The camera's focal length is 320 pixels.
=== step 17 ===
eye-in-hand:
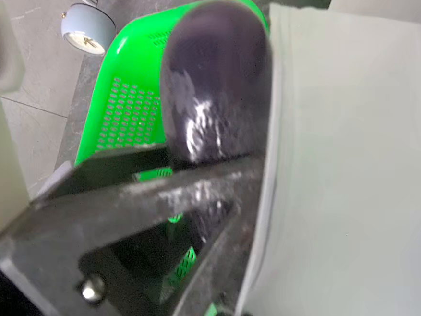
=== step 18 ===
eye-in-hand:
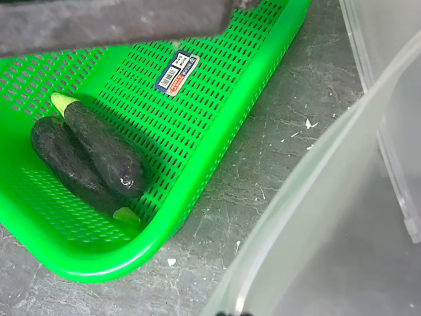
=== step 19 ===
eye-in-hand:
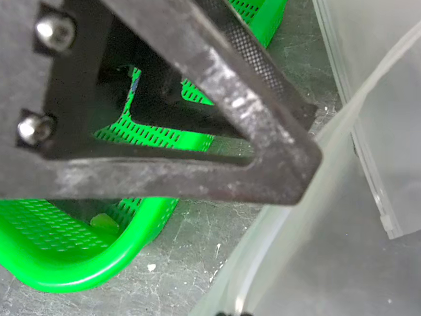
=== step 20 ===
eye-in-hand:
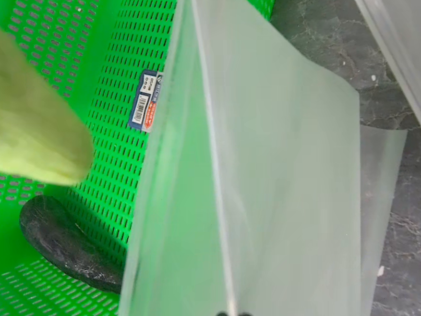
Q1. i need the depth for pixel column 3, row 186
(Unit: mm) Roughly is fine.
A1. 334mm

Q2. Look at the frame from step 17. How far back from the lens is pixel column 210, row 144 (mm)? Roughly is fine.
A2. 107mm

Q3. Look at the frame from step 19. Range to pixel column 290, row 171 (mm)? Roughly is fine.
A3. 83mm

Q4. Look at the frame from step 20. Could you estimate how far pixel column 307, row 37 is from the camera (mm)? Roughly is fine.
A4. 242mm

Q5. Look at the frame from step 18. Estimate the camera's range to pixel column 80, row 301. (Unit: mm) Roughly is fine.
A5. 323mm

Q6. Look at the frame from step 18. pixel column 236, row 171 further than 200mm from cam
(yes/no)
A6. yes

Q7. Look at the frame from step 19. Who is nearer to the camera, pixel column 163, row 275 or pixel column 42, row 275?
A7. pixel column 42, row 275

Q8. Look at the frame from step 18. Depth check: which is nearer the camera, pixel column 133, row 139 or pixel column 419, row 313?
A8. pixel column 419, row 313

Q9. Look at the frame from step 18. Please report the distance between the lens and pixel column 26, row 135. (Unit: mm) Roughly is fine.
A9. 369mm

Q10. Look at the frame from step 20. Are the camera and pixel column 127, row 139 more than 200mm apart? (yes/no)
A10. yes

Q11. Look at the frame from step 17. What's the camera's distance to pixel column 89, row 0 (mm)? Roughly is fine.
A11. 771mm

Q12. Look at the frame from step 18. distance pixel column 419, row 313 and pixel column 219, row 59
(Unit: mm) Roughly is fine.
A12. 292mm

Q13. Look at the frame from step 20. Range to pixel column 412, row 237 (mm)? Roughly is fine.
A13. 193mm

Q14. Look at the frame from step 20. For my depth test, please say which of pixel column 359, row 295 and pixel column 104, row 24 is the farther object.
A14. pixel column 104, row 24

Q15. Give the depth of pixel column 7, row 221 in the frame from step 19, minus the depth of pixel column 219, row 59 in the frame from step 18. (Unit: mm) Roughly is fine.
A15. -105mm

